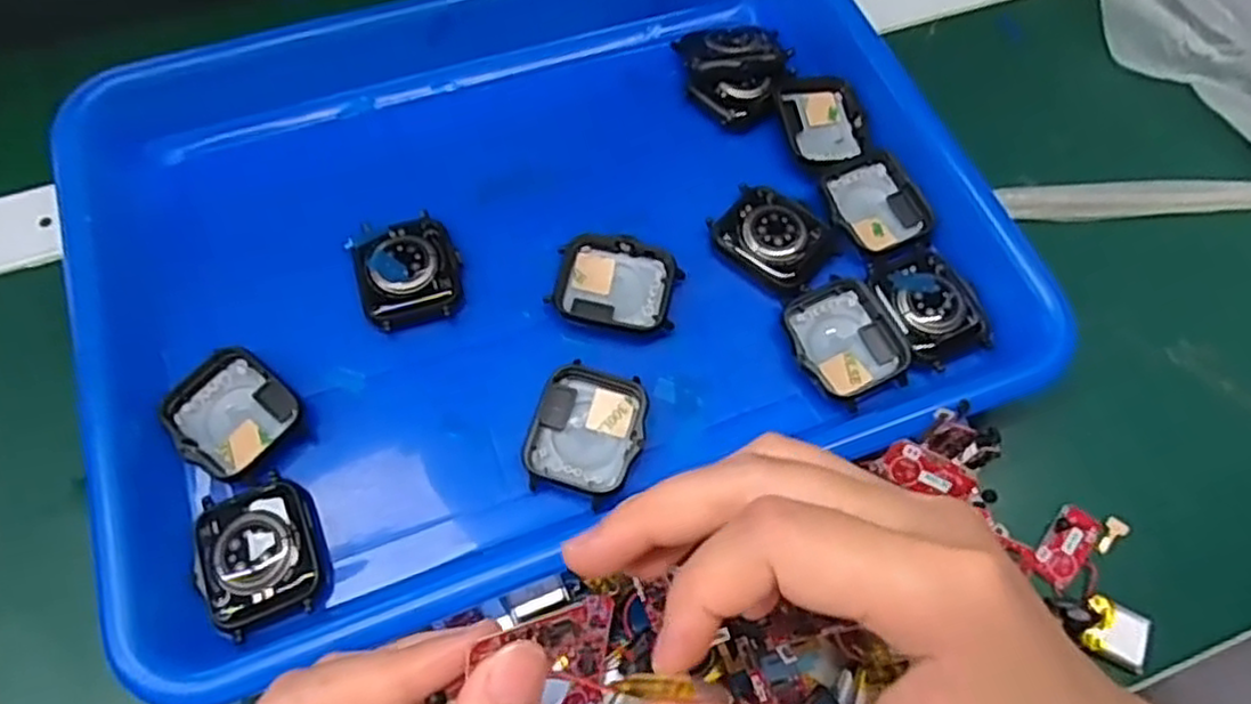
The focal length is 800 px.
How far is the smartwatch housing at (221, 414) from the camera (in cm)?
27.1
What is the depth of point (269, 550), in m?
0.246
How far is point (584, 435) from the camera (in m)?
0.272
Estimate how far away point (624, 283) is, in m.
0.295
